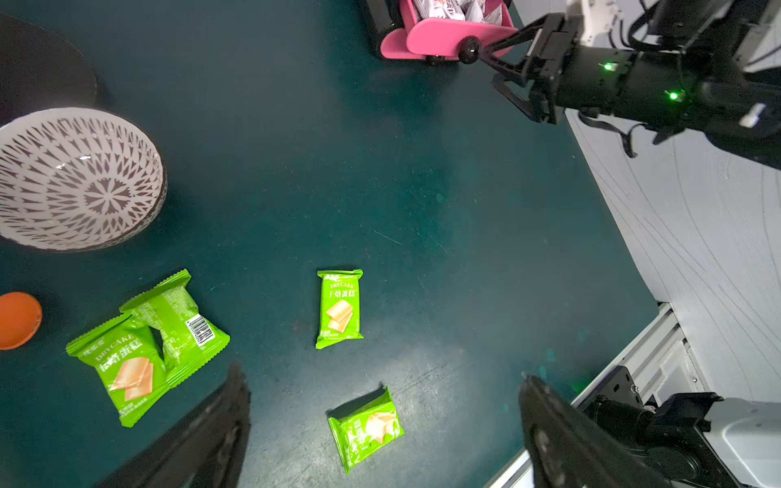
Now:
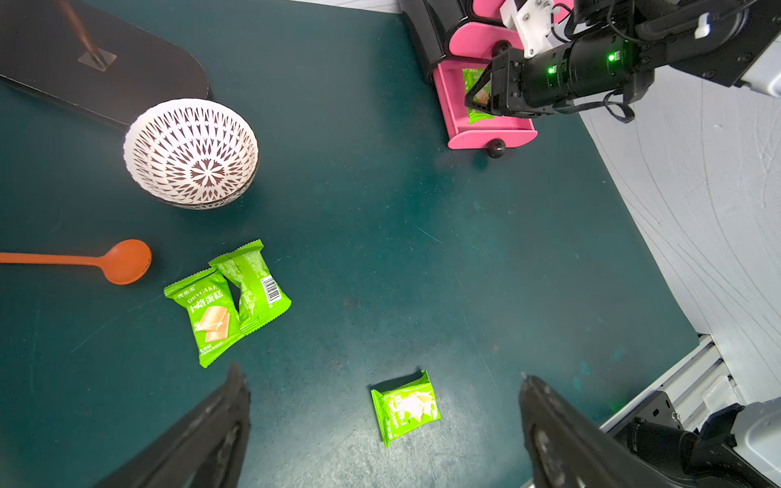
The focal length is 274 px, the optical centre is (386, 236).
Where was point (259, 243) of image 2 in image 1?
[184, 274]
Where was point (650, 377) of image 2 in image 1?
[612, 354]
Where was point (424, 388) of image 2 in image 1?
[386, 407]
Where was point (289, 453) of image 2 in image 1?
out of view
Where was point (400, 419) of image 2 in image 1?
[360, 444]
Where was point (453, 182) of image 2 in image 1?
[413, 174]
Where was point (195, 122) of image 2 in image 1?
[79, 135]
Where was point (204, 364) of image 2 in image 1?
[128, 424]
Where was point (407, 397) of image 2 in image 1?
[367, 421]
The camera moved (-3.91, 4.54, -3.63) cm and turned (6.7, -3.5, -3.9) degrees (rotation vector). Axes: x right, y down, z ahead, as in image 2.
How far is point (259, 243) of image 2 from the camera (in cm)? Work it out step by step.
Same point in image 1: (184, 274)
Lens distortion: small
Without the rotation = (184, 274) rotated by (-6.7, 3.5, 3.9) degrees = (202, 292)
Shift in x = 202 - 259 = -57 px
Pixels from centre = 202 - 386 = -184 px
Depth = (focal length · move right - pixels from centre · move ahead) / shift = (274 · (-3.91) - (-184) · (-3.63)) / (-57) = (-1071.34 - 667.92) / (-57) = -1739.26 / (-57) = 30.5 cm
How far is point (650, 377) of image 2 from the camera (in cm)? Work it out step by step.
Same point in image 1: (612, 354)
Lens distortion: small
Without the rotation = (612, 354) rotated by (-6.7, 3.5, 3.9) degrees = (647, 420)
Shift in y = 420 - 377 = 43 px
Pixels from centre = 420 - 236 = 184 px
Depth = (focal length · move down - pixels from centre · move ahead) / shift = (274 · 4.54 - 184 · (-3.63)) / 43 = (1243.96 - (-667.92)) / 43 = 1911.88 / 43 = 44.5 cm
